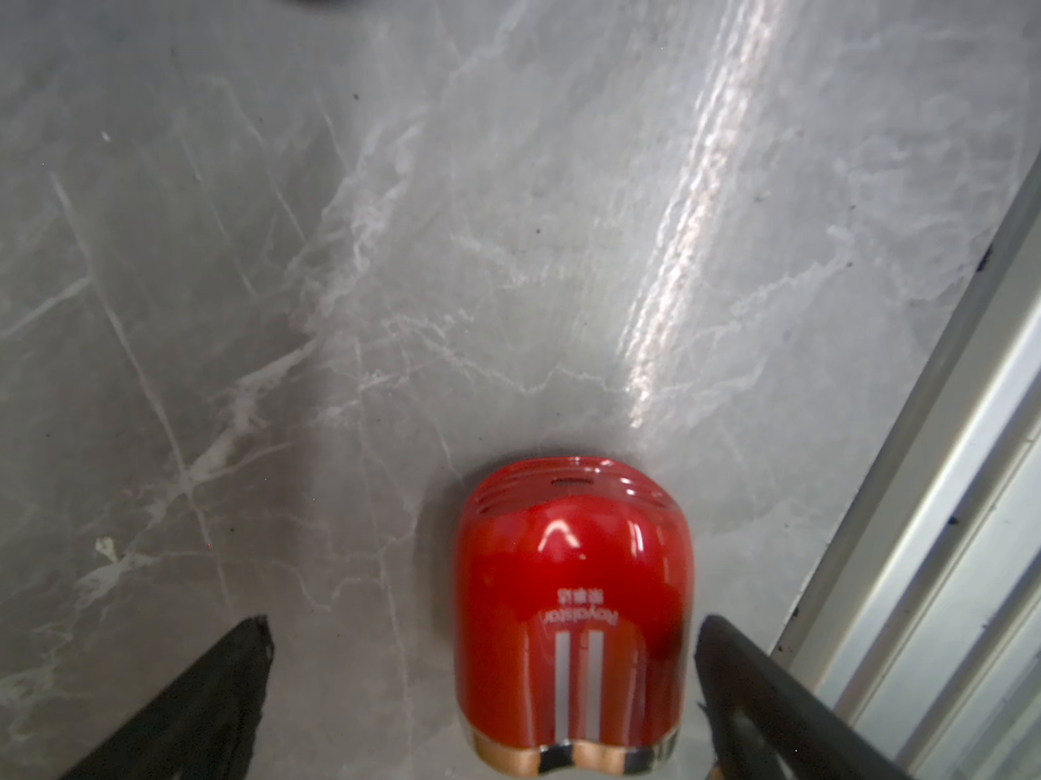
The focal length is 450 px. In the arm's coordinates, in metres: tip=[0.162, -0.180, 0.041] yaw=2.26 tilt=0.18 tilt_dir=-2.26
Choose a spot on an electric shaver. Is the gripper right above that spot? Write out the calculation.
Electric shaver: at (572, 590)
Where the gripper would land: (485, 639)
Gap right in the picture ≈ 0.017 m
Gap up in the picture ≈ 0.013 m
Picture right, in the arm's axes = (cos(yaw), sin(yaw)) = (cos(2.26), sin(2.26)) = (-0.636, 0.772)
Picture up, in the arm's axes = (-sin(yaw), cos(yaw)) = (-0.772, -0.636)
Move = gap right × picture right + gap up × picture up = 0.017 × (-0.636, 0.772) + 0.013 × (-0.772, -0.636) = (-0.021, 0.005) m
New position = tip + move = (0.162, -0.180) + (-0.021, 0.005) = (0.141, -0.175) m
Distance to move = √((-0.021)² + 0.005²) = 0.022 m
Lined up (within 0.02 m)? 0.022 ≥ 0.02, so no
